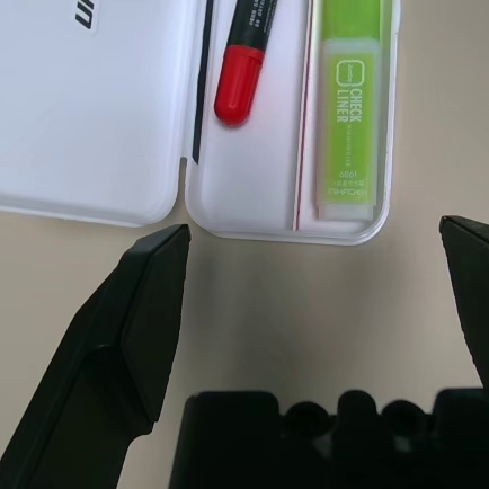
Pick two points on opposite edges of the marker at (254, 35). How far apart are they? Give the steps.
Real span ≈ 1.6 cm
Edge pixels: (231, 30), (267, 39)
Apparent span = √((267 - 231)² + (39 - 30)²) = 37 px
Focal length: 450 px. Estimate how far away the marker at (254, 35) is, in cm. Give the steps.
Distance = focal length · real span / apparent span = 450 · 1.6 / 37 = 19.5 cm
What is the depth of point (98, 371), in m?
0.077
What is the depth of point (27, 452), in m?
0.061
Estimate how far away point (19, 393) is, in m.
0.202
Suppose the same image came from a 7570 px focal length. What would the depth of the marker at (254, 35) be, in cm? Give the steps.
Distance = focal length · real span / apparent span = 7570 · 1.6 / 37 = 327.4 cm
